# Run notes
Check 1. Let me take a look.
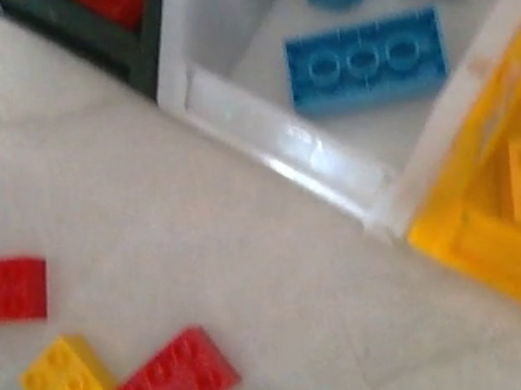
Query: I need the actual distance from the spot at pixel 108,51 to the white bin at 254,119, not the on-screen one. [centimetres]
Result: 8.1
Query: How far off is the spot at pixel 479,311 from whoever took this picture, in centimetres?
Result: 27.6
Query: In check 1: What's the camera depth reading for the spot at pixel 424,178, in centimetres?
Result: 23.6
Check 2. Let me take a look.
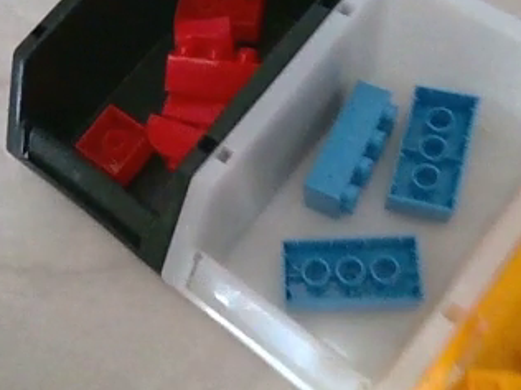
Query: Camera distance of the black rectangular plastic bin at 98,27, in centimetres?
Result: 34.5
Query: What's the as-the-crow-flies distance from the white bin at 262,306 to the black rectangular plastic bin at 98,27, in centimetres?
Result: 17.6
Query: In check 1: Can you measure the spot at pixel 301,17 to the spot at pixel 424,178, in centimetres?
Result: 11.7
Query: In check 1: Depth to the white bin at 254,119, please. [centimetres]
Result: 26.7
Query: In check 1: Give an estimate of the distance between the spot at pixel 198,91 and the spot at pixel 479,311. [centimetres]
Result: 14.7
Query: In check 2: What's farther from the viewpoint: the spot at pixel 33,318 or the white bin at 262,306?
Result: spot at pixel 33,318
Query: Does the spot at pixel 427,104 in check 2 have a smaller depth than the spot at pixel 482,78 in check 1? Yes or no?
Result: No
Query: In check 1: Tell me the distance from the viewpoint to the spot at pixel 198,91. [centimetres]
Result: 27.4
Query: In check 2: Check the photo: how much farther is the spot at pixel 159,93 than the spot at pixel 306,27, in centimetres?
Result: 8.3
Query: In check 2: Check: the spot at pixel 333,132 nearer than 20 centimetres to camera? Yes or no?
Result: No
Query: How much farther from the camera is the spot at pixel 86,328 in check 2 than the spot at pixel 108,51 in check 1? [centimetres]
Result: 5.1
